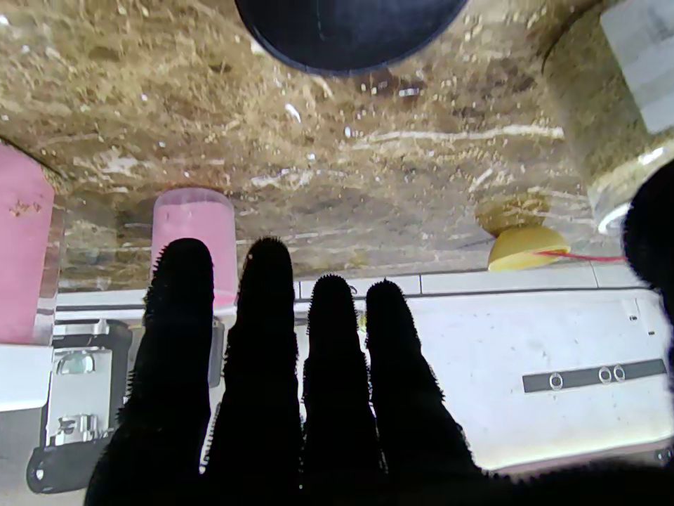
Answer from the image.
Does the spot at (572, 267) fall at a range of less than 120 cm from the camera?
Yes
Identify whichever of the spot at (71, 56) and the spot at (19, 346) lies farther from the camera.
The spot at (19, 346)
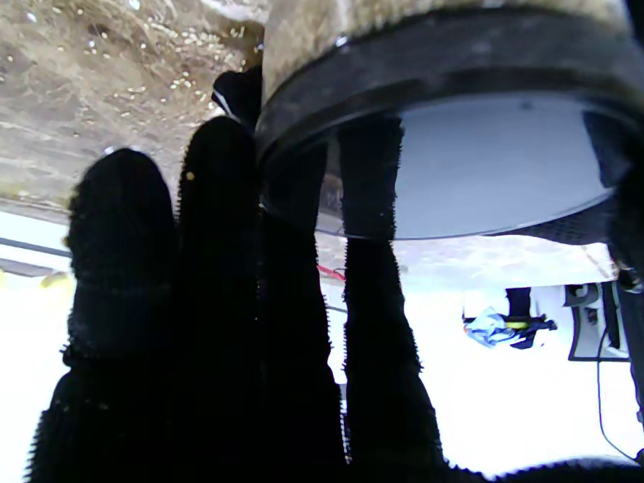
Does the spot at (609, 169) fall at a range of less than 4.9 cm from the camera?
No
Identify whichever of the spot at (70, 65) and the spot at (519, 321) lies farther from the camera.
The spot at (519, 321)
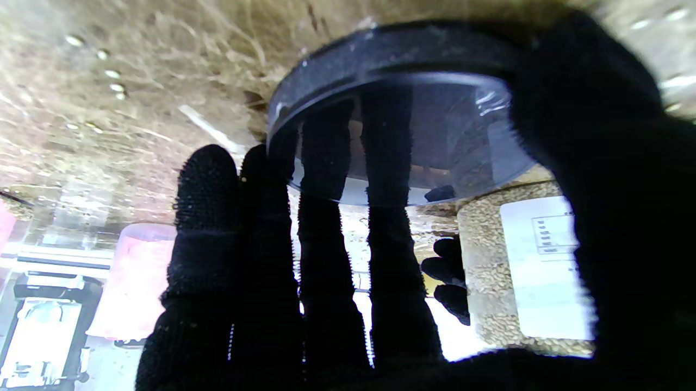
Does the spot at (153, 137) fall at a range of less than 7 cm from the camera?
No
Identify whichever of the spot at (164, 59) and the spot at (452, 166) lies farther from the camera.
The spot at (452, 166)
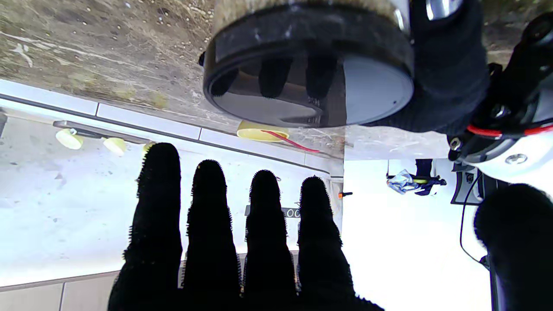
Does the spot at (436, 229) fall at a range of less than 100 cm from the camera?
No
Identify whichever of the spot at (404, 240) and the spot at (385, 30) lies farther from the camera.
The spot at (404, 240)
